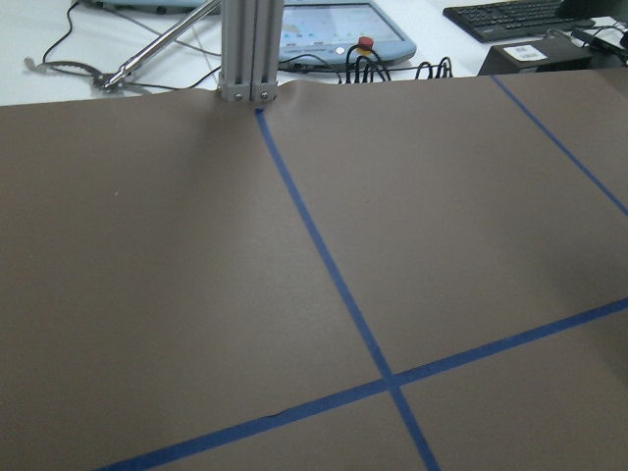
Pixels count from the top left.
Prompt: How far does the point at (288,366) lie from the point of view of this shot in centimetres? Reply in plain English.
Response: Approximately 35.6cm.

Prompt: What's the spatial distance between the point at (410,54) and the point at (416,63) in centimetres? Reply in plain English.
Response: That's roughly 3.1cm.

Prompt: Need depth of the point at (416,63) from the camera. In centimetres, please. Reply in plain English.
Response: About 90.7cm from the camera.

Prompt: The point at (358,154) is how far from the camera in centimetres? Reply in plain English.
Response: 53.2cm, roughly.

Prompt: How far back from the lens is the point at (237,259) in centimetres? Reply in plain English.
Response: Depth: 41.0cm.

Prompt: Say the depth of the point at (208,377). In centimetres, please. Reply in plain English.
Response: Looks like 34.0cm.

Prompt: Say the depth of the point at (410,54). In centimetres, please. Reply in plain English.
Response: That's 88.2cm.

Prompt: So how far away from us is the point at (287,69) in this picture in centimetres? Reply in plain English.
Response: 79.2cm from the camera.

